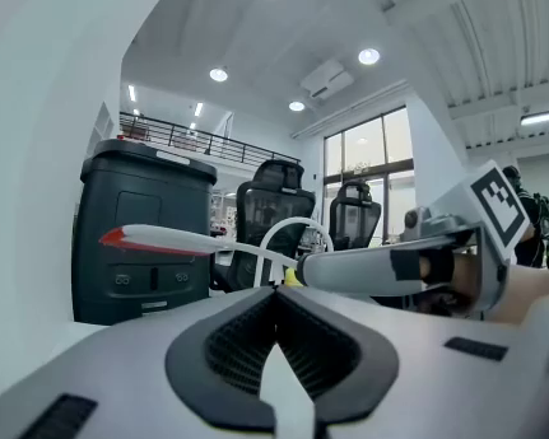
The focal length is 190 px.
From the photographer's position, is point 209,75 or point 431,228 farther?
point 209,75

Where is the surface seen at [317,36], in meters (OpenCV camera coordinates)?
(1.019, -4.221, 3.231)

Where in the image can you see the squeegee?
[158,241]

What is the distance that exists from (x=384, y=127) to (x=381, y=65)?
5.636ft

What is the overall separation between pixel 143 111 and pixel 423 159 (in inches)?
297.63

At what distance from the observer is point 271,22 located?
9.806ft

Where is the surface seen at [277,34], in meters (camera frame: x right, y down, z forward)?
(0.058, -4.298, 3.307)

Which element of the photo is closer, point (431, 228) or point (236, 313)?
point (236, 313)

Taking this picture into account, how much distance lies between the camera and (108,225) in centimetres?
53.0

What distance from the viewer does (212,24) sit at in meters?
3.01

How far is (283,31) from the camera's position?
10.509 ft

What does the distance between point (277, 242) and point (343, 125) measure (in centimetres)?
608.1

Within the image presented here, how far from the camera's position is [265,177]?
1008 mm

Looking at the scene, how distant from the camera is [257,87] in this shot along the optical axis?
4.98 metres

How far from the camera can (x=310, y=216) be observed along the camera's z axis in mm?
1184

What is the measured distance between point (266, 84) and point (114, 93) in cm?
434.4

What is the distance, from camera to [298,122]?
21.122ft

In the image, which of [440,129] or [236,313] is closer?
[236,313]
